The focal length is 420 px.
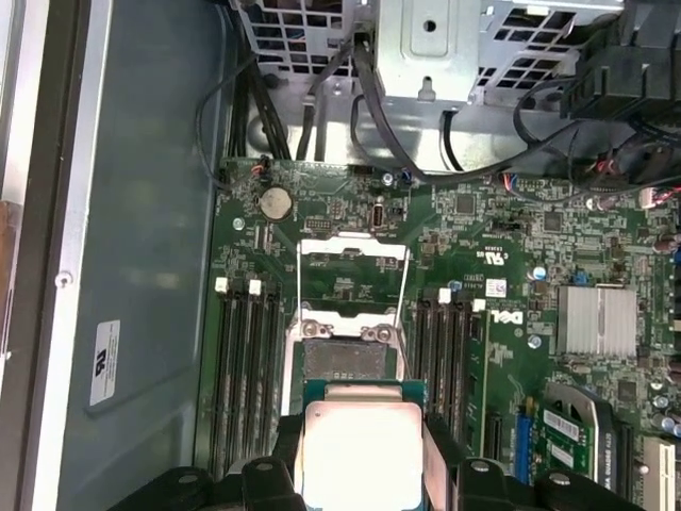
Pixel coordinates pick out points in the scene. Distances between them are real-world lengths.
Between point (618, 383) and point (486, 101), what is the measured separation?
0.206 meters

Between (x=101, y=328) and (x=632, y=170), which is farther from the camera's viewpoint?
(x=632, y=170)

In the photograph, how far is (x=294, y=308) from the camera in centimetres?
26.9

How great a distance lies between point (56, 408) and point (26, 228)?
5.3 centimetres

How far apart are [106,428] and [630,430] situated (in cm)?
28.7

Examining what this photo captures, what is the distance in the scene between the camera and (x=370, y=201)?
0.275 metres

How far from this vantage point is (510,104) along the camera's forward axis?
0.298m

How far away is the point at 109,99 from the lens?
0.496 feet

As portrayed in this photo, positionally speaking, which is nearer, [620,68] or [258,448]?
[620,68]

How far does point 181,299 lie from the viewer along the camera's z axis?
233 millimetres

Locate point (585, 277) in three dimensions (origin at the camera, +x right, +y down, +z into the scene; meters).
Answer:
(0.160, 0.011, 0.271)

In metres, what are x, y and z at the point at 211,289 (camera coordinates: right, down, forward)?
(-0.081, 0.019, 0.269)

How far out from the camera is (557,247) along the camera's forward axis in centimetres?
27.4

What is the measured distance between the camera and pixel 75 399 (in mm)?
141

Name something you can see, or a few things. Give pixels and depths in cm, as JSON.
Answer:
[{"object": "socket", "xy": [347, 358], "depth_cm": 26.2}, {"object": "cpu", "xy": [360, 452], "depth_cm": 14.8}]

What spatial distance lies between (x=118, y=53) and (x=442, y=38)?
0.141 m

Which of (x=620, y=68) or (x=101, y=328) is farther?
(x=620, y=68)

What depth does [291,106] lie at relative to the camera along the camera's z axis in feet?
0.979
